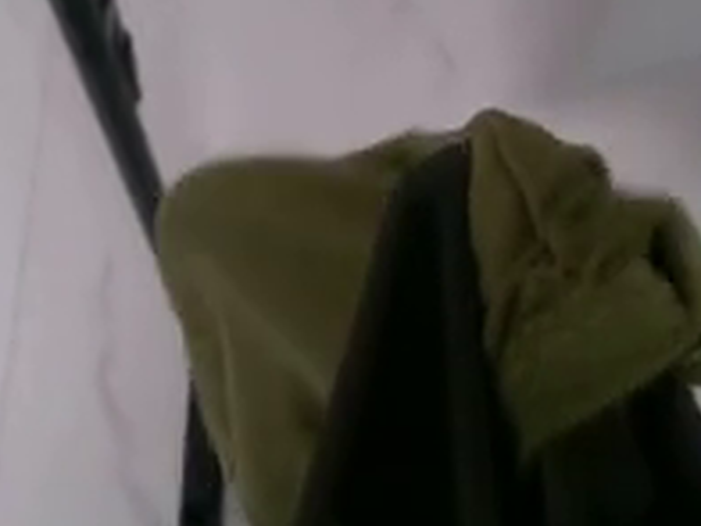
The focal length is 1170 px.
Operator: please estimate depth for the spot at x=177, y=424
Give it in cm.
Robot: Roughly 111.2 cm.
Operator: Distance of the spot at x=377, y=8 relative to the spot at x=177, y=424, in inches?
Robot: Roughly 20.6 in.
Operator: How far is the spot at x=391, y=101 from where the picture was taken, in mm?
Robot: Roughly 1263 mm.
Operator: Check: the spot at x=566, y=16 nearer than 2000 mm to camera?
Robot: Yes.
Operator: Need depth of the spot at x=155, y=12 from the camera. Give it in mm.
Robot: Roughly 1312 mm.
